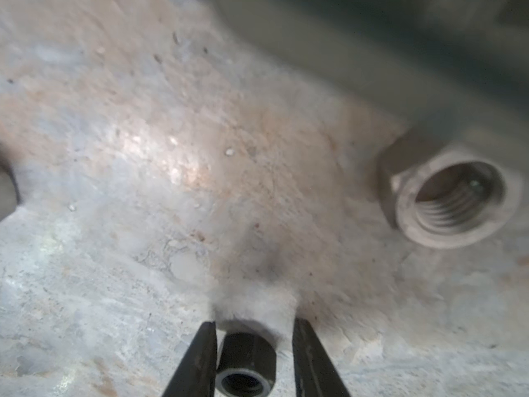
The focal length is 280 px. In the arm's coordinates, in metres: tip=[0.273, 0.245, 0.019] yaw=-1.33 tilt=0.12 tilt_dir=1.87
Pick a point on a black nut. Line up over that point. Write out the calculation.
Black nut: at (244, 363)
Where the gripper would land: (252, 321)
Error right in the picture ≈ -0.001 m
Error up in the picture ≈ -0.008 m
Picture right, in the arm's axes = (cos(yaw), sin(yaw)) = (cos(-1.33), sin(-1.33)) = (0.238, -0.971)
Picture up, in the arm's axes = (-sin(yaw), cos(yaw)) = (0.971, 0.238)
Move = error right × picture right + error up × picture up = -0.001 × (0.238, -0.971) + (-0.008) × (0.971, 0.238) = (-0.008, -0.001) m
New position = tip + move = (0.273, 0.245) + (-0.008, -0.001) = (0.265, 0.244) m
Length of the move = √((-0.008)² + (-0.001)²) = 0.008 m
Lined up to begin with (within 0.02 m)? 0.008 < 0.02, so yes
